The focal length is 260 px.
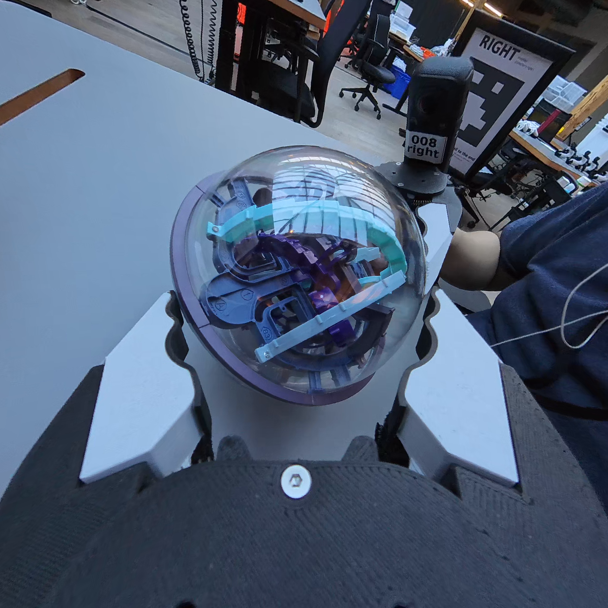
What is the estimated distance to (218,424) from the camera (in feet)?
0.629

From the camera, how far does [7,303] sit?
186 mm

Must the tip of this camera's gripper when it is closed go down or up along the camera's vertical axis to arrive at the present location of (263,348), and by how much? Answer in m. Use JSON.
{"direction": "down", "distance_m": 0.034}

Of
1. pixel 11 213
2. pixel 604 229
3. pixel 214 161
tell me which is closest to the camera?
pixel 11 213

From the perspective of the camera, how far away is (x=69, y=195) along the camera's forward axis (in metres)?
0.256

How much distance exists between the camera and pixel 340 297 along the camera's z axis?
0.119 meters

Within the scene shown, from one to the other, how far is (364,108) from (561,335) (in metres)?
4.830

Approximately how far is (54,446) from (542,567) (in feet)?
0.331

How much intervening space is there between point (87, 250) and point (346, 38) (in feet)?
6.398

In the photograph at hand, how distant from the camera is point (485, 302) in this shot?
46.3cm

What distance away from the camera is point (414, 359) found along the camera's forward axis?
0.299 meters

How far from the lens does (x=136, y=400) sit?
7.0cm

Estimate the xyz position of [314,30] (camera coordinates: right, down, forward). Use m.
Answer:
(0.068, -1.694, 1.580)

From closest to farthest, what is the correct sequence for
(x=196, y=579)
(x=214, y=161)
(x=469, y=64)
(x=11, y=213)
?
1. (x=196, y=579)
2. (x=469, y=64)
3. (x=11, y=213)
4. (x=214, y=161)

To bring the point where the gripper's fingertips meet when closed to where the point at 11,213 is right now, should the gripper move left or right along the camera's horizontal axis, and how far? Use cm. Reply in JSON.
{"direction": "left", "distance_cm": 25.7}

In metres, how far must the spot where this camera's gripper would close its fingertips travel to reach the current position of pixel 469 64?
0.208

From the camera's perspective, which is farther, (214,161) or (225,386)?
(214,161)

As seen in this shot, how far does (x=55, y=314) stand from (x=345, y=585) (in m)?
0.251

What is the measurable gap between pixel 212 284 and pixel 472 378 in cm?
10.7

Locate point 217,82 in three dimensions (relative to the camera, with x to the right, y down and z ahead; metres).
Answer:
(-0.483, -1.229, 1.418)

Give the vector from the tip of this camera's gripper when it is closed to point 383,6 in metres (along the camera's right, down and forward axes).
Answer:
(1.036, -3.837, 3.149)

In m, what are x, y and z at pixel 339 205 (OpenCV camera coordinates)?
(0.017, -0.046, 0.119)

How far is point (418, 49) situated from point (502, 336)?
559.2 centimetres

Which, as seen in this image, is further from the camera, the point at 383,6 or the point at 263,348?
the point at 383,6

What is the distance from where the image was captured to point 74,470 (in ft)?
0.183

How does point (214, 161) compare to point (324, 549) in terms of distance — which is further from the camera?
point (214, 161)

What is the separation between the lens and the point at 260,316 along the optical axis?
12.1 cm
